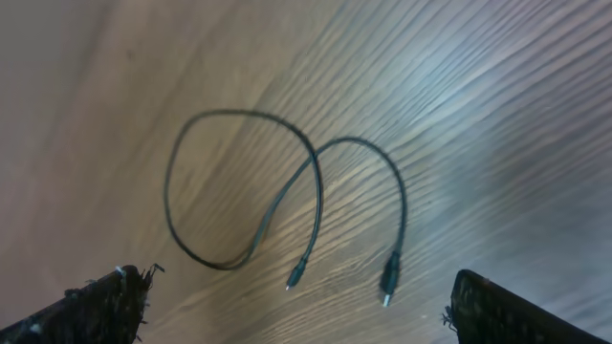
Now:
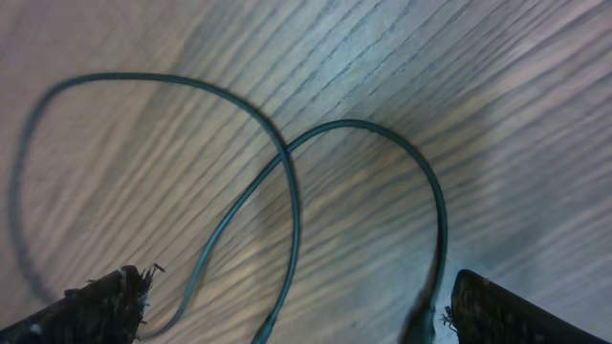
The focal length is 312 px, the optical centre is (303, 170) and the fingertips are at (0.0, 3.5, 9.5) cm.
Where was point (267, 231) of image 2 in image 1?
[303, 204]
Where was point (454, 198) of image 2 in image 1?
[410, 185]
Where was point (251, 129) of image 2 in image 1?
[295, 142]
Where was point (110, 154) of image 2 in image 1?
[219, 155]
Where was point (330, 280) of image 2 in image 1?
[338, 236]
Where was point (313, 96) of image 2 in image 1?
[329, 124]
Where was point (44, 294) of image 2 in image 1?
[177, 238]
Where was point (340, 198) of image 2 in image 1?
[345, 183]
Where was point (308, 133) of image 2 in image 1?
[326, 145]
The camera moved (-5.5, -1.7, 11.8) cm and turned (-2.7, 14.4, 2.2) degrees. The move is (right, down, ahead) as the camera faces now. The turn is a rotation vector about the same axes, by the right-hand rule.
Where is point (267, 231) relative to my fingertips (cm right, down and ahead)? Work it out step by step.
Same point in image 1: (303, 204)
Lens distortion: small
With the camera's turn undone = (303, 204) rotated by (2.7, -14.4, -2.2) degrees = (224, 191)
Parallax in x = 224 - 267 = -43 px
Pixels from centre = 224 - 303 = -79 px
Depth = (focal length × move right - pixels from centre × move ahead) / parallax = (312 × (-5.5) - (-79) × 11.8) / (-43) = (-1716 - (-932.2)) / (-43) = -783.8 / (-43) = 18.2 cm
Right of the camera = (x - centre x) × depth / focal length = (267 - 303) × 18.2 / 312 = -2.1 cm
Down from the camera = (y - centre y) × depth / focal length = (231 - 170) × 18.2 / 312 = 3.6 cm
From the fingertips = (right, down, depth) - fingertips = (-2.1, 3.6, 18.2) - (0.0, 3.5, 9.5) = (-2.1, 0.1, 8.7) cm
Would closing now pinch that exact spot? no
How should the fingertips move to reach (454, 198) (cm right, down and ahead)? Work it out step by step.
Same point in image 1: (410, 185)
Lens distortion: small
With the camera's turn undone = (410, 185) rotated by (2.7, -14.4, -2.2) degrees = (328, 167)
Parallax in x = 328 - 454 = -126 px
Pixels from centre = 328 - 303 = 25 px
Depth = (focal length × move right - pixels from centre × move ahead) / parallax = (312 × (-5.5) - 25 × 11.8) / (-126) = (-1716 - 295) / (-126) = -2011 / (-126) = 16.0 cm
Right of the camera = (x - centre x) × depth / focal length = (454 - 303) × 16.0 / 312 = 7.7 cm
Down from the camera = (y - centre y) × depth / focal length = (198 - 170) × 16.0 / 312 = 1.4 cm
From the fingertips = (right, down, depth) - fingertips = (7.7, 1.4, 16.0) - (0.0, 3.5, 9.5) = (7.7, -2.1, 6.5) cm
Would closing now pinch that exact spot? no
